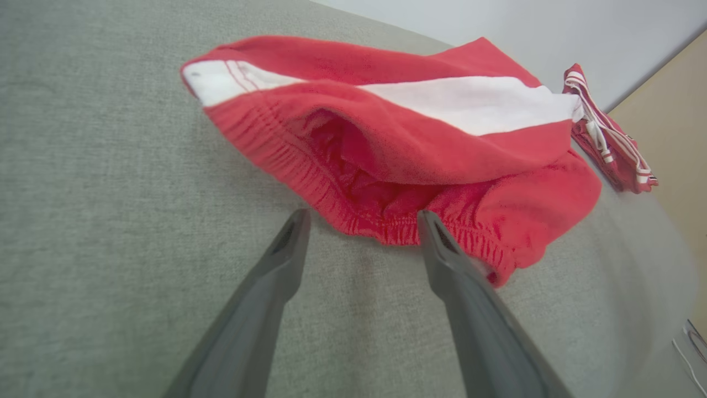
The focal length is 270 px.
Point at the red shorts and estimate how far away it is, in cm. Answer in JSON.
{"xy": [420, 155], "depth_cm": 11.2}
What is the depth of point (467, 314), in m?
0.069
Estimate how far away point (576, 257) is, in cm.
22.2
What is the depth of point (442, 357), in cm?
13.3
